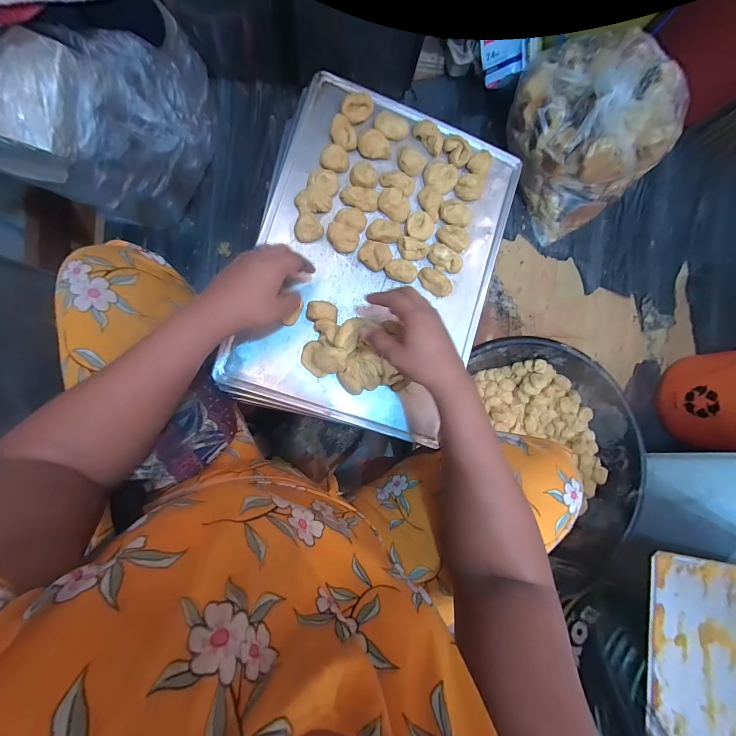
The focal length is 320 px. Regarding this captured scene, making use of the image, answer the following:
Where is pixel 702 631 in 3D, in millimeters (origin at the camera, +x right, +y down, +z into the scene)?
(552, 435, 533)

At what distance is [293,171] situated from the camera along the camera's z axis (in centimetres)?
43.9

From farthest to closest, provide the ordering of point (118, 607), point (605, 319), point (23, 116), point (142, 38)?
point (605, 319), point (142, 38), point (23, 116), point (118, 607)

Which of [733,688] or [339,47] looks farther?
[339,47]

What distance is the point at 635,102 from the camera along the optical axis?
652 mm

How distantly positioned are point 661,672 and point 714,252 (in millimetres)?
1112

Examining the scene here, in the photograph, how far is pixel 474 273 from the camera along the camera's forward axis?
475mm

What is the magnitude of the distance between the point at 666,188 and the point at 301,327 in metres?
1.21

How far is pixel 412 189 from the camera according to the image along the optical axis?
18.17 inches

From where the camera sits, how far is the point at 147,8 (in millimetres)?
470

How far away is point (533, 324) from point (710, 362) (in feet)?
1.41

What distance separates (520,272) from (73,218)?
1093 mm

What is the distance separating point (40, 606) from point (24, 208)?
2.548 ft

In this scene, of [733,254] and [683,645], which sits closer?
[683,645]

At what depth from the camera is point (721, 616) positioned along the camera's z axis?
54.5 centimetres

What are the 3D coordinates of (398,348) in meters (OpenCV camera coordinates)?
(0.033, -0.021, 0.350)

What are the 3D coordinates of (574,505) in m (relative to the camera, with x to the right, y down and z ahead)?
(0.245, 0.162, 0.382)

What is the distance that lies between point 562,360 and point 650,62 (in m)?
0.61

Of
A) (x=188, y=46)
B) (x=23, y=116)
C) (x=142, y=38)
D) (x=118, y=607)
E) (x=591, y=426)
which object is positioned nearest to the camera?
(x=118, y=607)

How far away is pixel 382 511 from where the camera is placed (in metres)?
0.43

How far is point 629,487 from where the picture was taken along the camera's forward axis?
745 mm

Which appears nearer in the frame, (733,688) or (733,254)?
(733,688)

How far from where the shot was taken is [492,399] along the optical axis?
81.7 cm
